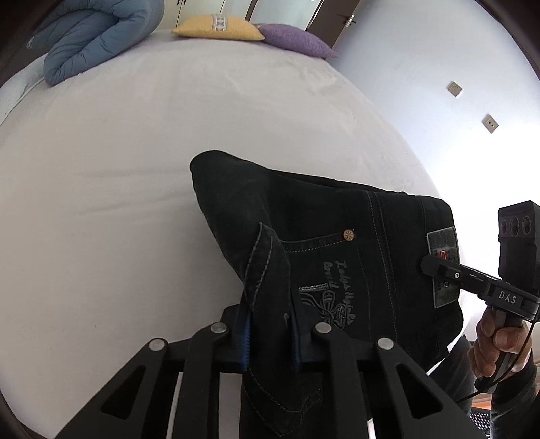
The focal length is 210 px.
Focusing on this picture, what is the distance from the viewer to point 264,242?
0.103 m

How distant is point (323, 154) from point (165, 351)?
0.343 m

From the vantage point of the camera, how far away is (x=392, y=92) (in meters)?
1.492

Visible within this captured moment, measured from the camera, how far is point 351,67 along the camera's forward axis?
181.0 cm

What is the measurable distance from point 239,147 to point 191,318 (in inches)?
8.96

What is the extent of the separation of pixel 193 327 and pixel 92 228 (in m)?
0.148

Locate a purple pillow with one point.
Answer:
(297, 40)

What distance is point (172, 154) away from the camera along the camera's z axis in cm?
23.8

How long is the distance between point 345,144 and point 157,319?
0.409 meters

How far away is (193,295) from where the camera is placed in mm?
173

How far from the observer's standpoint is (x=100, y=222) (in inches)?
6.59

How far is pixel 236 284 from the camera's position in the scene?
0.190 meters

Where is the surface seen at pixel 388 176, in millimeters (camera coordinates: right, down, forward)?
(233, -107, 363)

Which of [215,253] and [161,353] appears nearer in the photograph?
[161,353]

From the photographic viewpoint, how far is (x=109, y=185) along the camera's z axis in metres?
0.189

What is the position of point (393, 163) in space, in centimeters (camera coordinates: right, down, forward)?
(27.5, -15.0, 39.9)

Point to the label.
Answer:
[442, 243]

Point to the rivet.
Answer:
(348, 235)

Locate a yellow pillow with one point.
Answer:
[219,26]

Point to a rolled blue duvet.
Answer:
(94, 36)

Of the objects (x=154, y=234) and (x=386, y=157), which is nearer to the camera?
(x=154, y=234)

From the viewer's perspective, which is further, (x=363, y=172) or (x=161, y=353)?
(x=363, y=172)

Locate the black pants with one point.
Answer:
(337,216)
